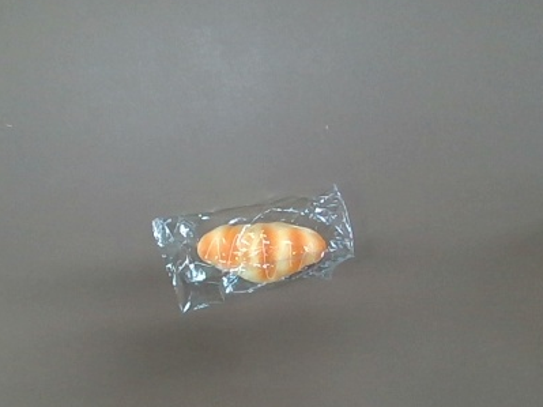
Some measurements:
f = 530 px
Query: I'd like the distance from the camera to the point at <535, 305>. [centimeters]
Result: about 60.4 cm
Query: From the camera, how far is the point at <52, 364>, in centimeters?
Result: about 55.4 cm
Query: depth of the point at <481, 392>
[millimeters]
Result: about 611 mm
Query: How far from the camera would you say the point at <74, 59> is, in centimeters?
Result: about 52.1 cm
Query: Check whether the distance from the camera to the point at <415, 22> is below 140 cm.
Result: yes
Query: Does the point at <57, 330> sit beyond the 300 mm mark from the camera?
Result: yes
